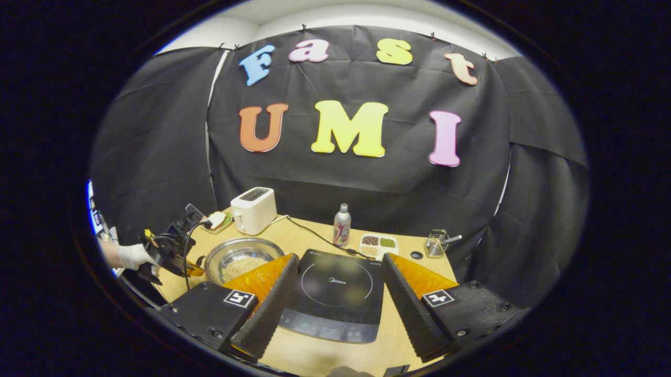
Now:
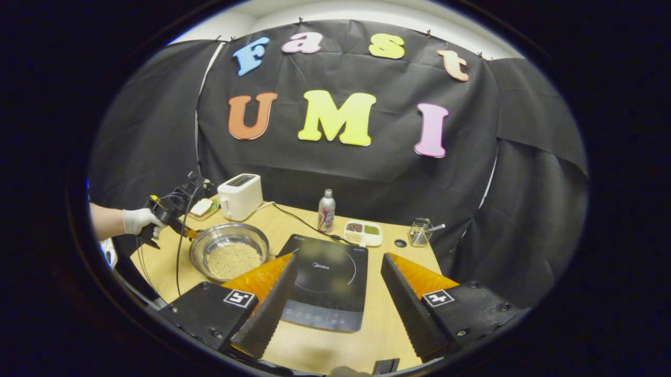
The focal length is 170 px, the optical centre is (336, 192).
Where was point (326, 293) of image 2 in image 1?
[342, 307]
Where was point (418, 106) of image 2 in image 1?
[430, 113]
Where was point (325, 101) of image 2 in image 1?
[337, 111]
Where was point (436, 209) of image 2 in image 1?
[452, 218]
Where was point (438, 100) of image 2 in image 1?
[450, 106]
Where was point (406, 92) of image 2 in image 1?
[417, 99]
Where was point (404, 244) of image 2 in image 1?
[421, 255]
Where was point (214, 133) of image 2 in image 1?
[225, 145]
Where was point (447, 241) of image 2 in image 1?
[463, 249]
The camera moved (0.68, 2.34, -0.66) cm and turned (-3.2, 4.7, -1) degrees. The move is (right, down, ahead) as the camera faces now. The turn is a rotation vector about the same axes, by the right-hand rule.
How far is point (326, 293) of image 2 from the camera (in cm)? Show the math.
Same point in image 1: (342, 307)
Lens distortion: too large to triangulate
Depth by eye ~ 34.1 cm
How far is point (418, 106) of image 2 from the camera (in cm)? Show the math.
Same point in image 1: (430, 113)
Lens distortion: too large to triangulate
Depth by eye ~ 65.1 cm
